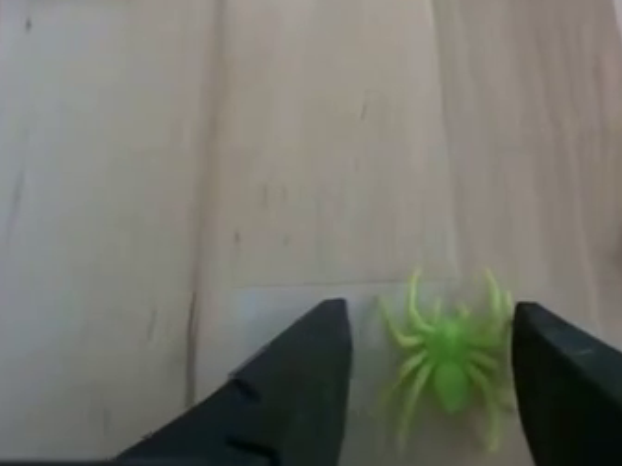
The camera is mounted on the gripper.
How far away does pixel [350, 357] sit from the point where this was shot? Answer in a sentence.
From the viewpoint of this photo, pixel [350, 357] is 105mm away.

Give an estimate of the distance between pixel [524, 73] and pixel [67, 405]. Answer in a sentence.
Taking depth into account, pixel [524, 73] and pixel [67, 405] are 109mm apart.

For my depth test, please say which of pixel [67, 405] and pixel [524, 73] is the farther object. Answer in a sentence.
Given pixel [67, 405] and pixel [524, 73], the farther one from the lens is pixel [524, 73].

